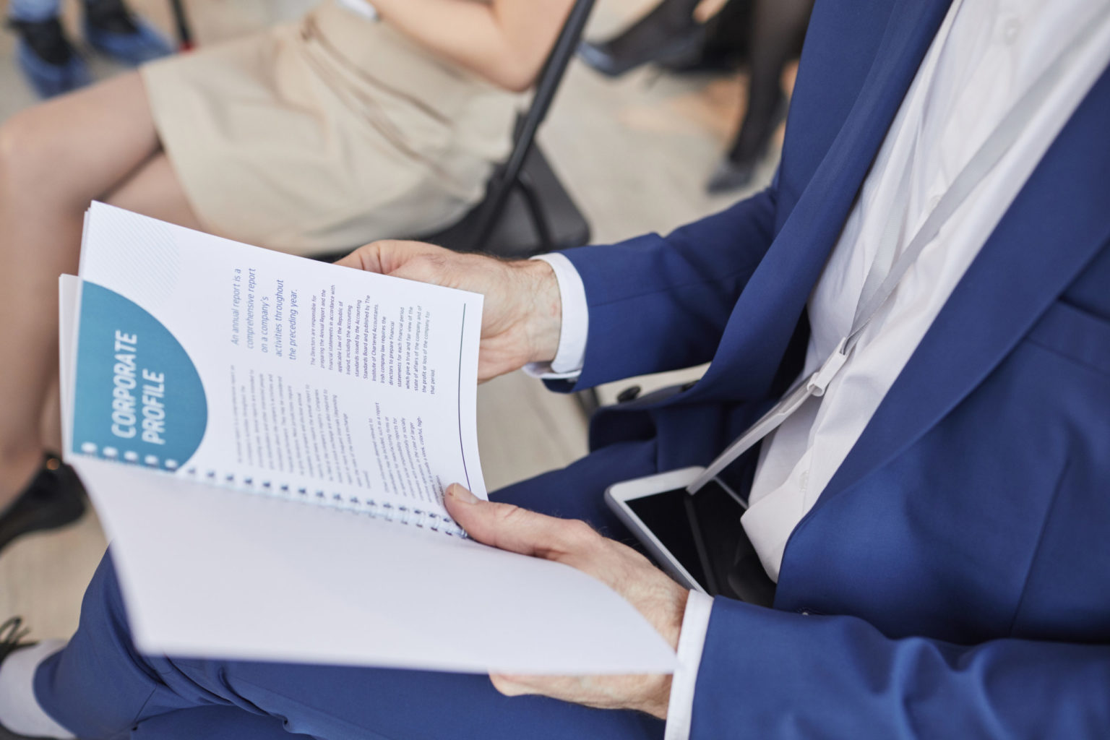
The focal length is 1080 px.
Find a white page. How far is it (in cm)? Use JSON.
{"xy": [349, 586], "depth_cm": 48.8}
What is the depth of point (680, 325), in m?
0.788
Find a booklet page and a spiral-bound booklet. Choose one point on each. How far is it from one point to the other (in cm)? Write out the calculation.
Booklet page: pixel (274, 370), depth ≈ 58.5 cm
Spiral-bound booklet: pixel (304, 466), depth ≈ 55.9 cm
Difference in the image plane ≈ 5.5 cm
Depth difference = 58.5 − 55.9 = 2.6 cm
Straight-line distance = √(difference in the image plane² + depth difference²) = √(5.5² + 2.6²) = 6.1 cm
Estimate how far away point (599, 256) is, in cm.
76.7
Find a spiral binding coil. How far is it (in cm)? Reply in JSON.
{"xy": [294, 493], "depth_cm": 54.9}
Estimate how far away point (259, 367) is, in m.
0.581
